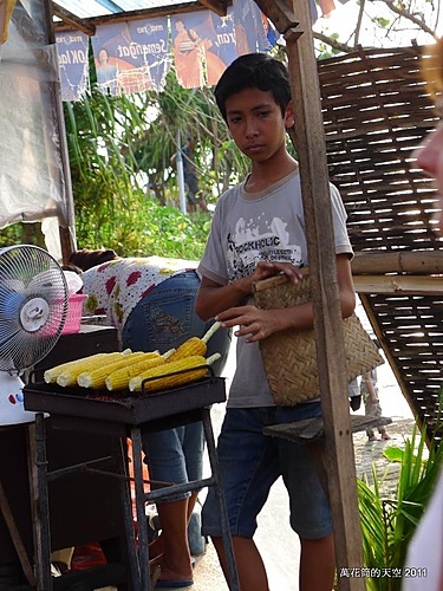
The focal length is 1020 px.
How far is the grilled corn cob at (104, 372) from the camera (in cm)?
325.0
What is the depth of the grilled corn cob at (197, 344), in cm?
336.7
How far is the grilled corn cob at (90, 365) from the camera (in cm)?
340.4
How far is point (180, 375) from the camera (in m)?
3.15
